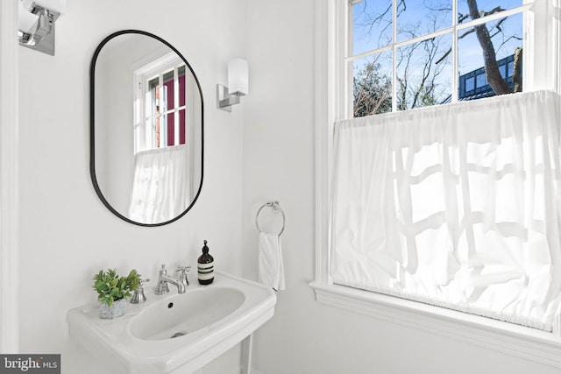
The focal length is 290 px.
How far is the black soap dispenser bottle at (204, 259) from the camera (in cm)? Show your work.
Edge pixels: (205, 239), (205, 285)
Actual size ~ 22.0 cm
Size in the image = 285 - 239 = 46 px
Distance = focal length * actual size / size in the image = 290 * 22.0 / 46 = 138.7 cm
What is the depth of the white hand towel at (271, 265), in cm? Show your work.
Edge pixels: (269, 233), (273, 289)
Actual size ~ 30.6 cm
Size in the image = sqrt((273 - 269)**2 + (289 - 233)**2) = 56 px
Distance = focal length * actual size / size in the image = 290 * 30.6 / 56 = 158.5 cm
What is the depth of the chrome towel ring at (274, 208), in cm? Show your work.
Edge pixels: (277, 200), (277, 236)
Actual size ~ 20.4 cm
Size in the image = 236 - 200 = 36 px
Distance = focal length * actual size / size in the image = 290 * 20.4 / 36 = 164.3 cm
